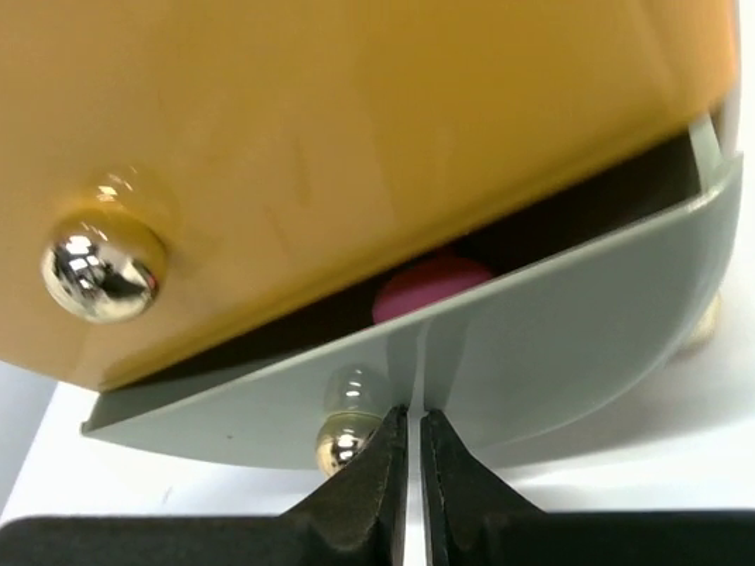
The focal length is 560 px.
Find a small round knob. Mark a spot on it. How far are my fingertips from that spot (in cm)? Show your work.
Where the fingertips would meet: at (414, 424), depth: about 14.9 cm
Small round knob: at (102, 259), depth: about 10.1 cm
Ahead = object depth - fingertip depth = 10.1 - 14.9 = -4.8 cm
Right of the fingertips: about -5.7 cm
Down from the fingertips: about -3.7 cm
Straight-line distance = sqrt(ahead^2 + right^2 + down^2) = sqrt((-4.8)^2 + (-5.7)^2 + (-3.7)^2) = 8.3 cm
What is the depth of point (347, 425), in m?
0.13
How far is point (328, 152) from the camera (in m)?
0.09
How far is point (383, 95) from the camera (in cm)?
8.4
